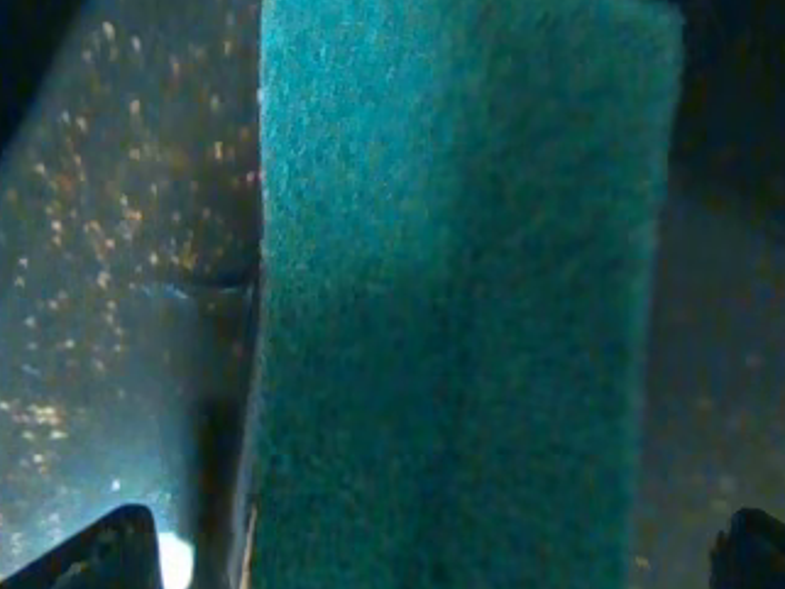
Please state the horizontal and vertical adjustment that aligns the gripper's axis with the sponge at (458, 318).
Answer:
It's 0.3 centimetres right and 2.3 centimetres up in the gripper's frame.
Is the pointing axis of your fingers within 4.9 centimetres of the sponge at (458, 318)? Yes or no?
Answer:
Yes.
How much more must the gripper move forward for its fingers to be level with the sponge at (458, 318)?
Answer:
Something like 1.6 centimetres.
